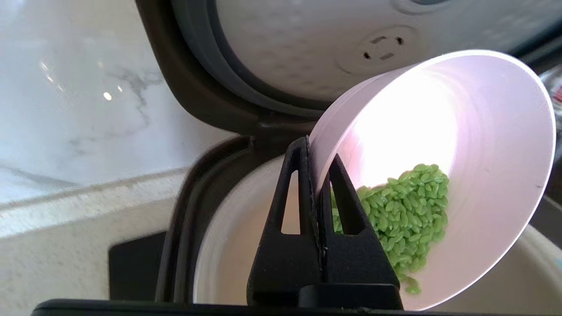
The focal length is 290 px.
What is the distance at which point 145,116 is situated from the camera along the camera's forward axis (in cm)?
33.6

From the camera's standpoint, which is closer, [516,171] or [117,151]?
[516,171]

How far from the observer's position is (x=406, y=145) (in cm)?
17.4

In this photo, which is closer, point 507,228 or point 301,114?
point 507,228

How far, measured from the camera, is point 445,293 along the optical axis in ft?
0.526

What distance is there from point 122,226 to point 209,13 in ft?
1.105

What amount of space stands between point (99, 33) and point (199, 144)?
16.6 cm

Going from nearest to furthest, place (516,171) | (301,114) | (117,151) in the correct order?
(516,171) → (301,114) → (117,151)

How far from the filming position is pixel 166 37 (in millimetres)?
179

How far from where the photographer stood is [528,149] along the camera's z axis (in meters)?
0.142

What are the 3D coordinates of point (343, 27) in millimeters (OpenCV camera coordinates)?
(39, -85, 182)

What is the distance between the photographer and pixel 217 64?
19.2cm

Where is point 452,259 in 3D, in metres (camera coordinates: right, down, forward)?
(0.102, 0.059, 0.169)

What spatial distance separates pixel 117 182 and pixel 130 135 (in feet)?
0.231

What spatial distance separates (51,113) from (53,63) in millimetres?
53

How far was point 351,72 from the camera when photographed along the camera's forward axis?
0.211 m

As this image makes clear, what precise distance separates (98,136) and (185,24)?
0.739ft

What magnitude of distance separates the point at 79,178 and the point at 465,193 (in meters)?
0.396

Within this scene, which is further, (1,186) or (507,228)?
(1,186)

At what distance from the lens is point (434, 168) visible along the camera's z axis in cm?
17.9

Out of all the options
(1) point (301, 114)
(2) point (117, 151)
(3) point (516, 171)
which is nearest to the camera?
(3) point (516, 171)

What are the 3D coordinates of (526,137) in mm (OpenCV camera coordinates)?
(122, -12, 141)

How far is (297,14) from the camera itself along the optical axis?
6.69 inches
